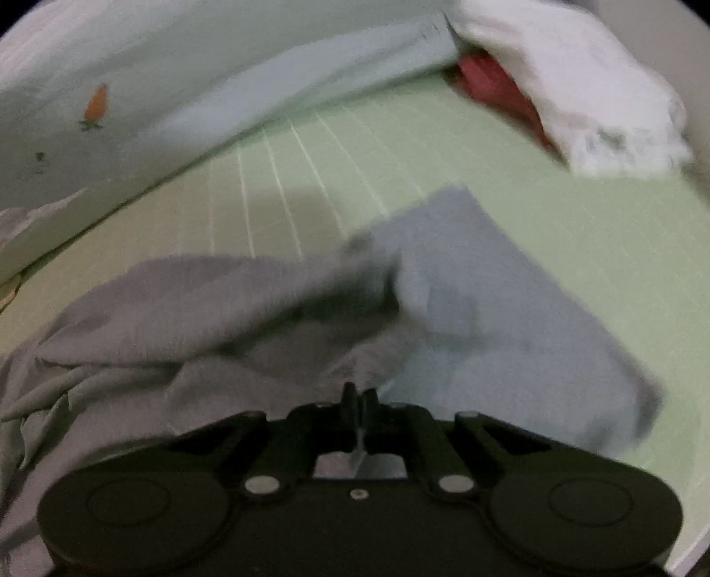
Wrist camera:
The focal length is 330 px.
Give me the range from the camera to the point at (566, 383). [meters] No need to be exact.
0.18
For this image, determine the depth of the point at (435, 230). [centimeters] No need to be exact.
25
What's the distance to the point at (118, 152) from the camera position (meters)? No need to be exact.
0.29
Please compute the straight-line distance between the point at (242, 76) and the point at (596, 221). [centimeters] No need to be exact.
42
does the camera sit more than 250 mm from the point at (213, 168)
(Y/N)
Y
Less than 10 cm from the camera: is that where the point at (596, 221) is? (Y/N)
N
